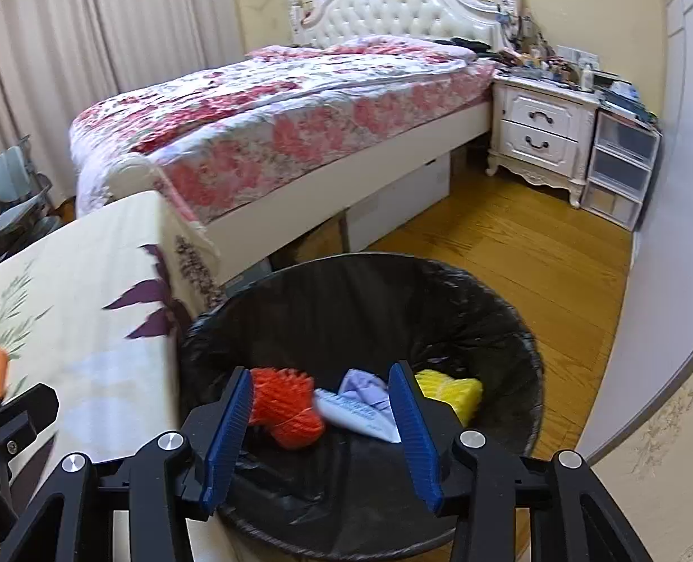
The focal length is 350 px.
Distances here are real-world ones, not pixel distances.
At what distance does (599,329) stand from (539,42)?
4.963 feet

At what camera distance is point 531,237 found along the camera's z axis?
4.119ft

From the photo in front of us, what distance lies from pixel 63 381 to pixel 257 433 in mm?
163

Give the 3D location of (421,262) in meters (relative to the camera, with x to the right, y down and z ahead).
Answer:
(0.070, -0.017, 0.317)

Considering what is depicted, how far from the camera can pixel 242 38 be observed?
255.3cm

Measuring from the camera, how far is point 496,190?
155.3 centimetres

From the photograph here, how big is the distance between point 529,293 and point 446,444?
3.667 feet

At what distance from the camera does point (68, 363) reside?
0.168 m

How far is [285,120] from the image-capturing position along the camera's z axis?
73.6 centimetres

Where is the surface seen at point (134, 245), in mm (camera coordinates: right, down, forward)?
(-192, -34, 270)

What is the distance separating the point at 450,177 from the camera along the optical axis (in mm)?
1612

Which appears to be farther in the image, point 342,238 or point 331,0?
point 331,0

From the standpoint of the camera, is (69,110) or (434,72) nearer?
(434,72)

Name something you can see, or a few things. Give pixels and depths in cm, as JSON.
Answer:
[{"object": "black plastic bag", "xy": [427, 294], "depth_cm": 32.1}, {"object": "pale blue crumpled packet", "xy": [360, 406], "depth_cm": 30.5}]

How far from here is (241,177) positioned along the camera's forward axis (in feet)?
2.367

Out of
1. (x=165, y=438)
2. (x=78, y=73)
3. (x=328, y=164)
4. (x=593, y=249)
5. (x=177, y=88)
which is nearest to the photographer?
(x=165, y=438)

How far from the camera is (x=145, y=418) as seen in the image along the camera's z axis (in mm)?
147

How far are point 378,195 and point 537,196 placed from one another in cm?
90.9
